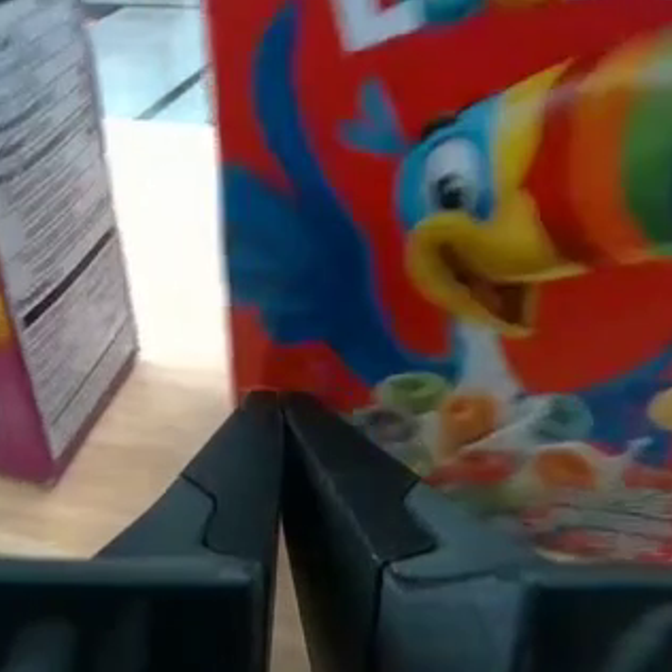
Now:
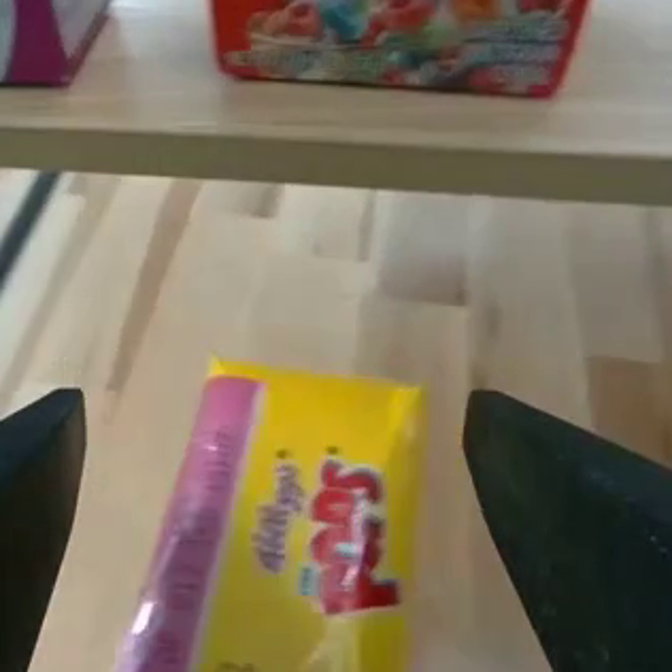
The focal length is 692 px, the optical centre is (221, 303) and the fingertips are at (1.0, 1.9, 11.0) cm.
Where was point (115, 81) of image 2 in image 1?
[112, 487]
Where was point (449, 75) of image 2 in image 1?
[534, 531]
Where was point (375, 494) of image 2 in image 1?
out of view
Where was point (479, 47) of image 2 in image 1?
[572, 512]
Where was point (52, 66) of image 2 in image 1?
[34, 466]
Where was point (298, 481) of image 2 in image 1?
out of view
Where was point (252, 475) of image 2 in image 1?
out of view
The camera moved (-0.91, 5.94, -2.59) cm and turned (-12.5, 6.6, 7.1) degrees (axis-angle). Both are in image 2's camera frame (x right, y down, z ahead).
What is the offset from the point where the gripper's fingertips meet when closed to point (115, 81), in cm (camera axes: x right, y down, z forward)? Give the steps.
Same point in image 1: (112, 487)
Lens distortion: small
With the camera's turn undone = (112, 487) rotated by (12.5, -6.6, -7.1) degrees = (48, 351)
Disparity in y = 351 - 81 = 270 px
Pixels from centre = 351 - 303 = 48 px
Depth = (focal length * move down - pixels from centre * move ahead) / disparity = (692 * 5.94 - 48 * (-2.59)) / 270 = (4110.48 - (-124.32)) / 270 = 4234.8 / 270 = 15.7 cm
Right of the camera = (x - centre x) * depth / focal length = (115 - 221) * 15.7 / 692 = -2.4 cm
Down from the camera = (y - centre y) * depth / focal length = (81 - 303) * 15.7 / 692 = -5.0 cm
Offset = (right, down, depth) - fingertips = (-2.4, -5.0, 15.7) - (1.0, 1.9, 11.0) = (-3.4, -6.9, 4.7) cm
If I closed now, would that point be between the fingertips? no
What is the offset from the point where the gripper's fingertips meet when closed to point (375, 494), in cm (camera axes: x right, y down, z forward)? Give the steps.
Same point in image 1: out of view, so can't triangulate
Depth by eye ~ 11.3 cm
Right of the camera = (x - centre x) * depth / focal length = (375 - 221) * 11.3 / 692 = 2.5 cm
Down from the camera = (y - centre y) * depth / focal length = (494 - 303) * 11.3 / 692 = 3.1 cm
Offset = (right, down, depth) - fingertips = (2.5, 3.1, 11.3) - (1.0, 1.9, 11.0) = (1.5, 1.2, 0.3) cm
If I closed now, would that point be between the fingertips? maybe
